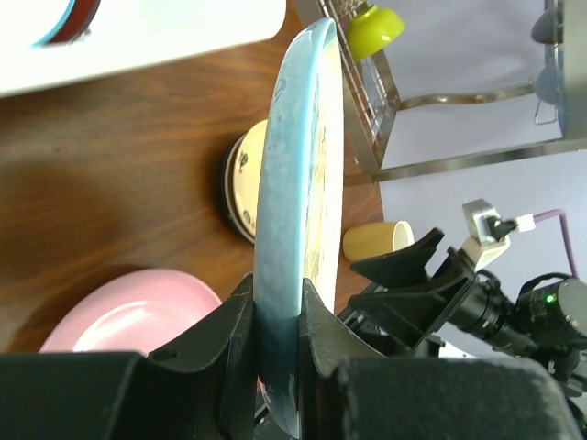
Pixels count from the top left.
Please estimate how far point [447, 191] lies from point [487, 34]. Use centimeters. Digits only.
31.5
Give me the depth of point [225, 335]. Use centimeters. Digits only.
8.4
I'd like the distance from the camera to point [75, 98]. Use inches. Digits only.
11.7
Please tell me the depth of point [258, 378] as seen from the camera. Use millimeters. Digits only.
110
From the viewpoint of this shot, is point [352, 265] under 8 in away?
nope
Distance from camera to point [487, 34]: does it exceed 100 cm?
nope
